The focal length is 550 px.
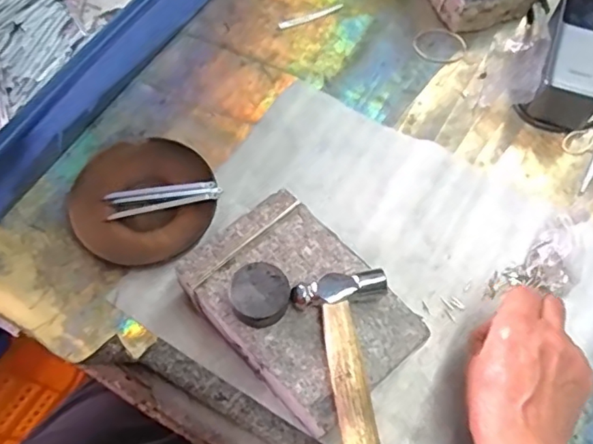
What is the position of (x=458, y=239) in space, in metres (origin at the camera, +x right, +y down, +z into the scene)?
(0.135, 0.014, 0.455)

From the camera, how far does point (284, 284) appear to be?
1.142 ft

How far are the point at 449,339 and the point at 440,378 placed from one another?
0.03m

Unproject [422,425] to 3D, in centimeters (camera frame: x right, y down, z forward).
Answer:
(9.0, 14.6, 39.0)

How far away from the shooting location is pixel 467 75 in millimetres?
530

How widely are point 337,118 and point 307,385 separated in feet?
0.83

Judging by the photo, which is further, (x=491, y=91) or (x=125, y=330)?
(x=491, y=91)

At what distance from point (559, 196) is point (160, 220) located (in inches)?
13.53

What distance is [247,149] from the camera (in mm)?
484

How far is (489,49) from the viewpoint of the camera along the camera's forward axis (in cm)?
54.5

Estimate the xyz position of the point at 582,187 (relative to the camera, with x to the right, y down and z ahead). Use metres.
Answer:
(0.253, -0.030, 0.483)

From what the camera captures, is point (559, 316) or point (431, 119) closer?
point (559, 316)

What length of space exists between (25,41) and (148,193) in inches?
8.50

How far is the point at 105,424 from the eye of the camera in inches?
17.51

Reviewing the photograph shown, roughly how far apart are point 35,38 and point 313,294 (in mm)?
384

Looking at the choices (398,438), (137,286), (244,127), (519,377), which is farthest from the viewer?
(244,127)

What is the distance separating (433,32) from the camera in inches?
21.78

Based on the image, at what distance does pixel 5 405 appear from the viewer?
74.9cm

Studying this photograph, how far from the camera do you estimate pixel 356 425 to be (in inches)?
12.56

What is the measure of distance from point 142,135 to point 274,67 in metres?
0.14

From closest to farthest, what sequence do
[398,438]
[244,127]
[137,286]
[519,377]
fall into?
[519,377], [398,438], [137,286], [244,127]

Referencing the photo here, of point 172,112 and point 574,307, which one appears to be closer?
point 574,307

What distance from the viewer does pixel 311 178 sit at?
475 mm
